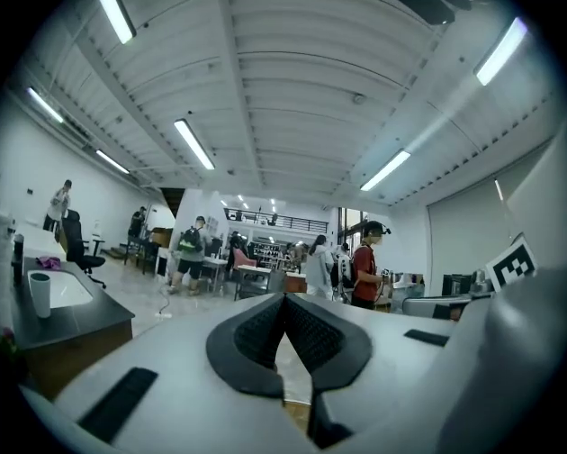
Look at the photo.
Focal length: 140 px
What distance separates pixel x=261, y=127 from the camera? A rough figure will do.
174 cm

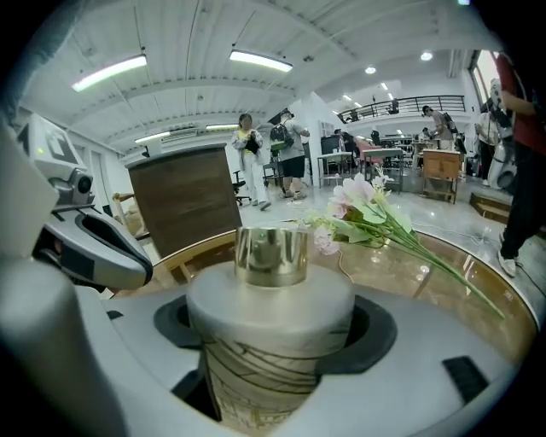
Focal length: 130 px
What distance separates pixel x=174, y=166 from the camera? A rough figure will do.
49 cm

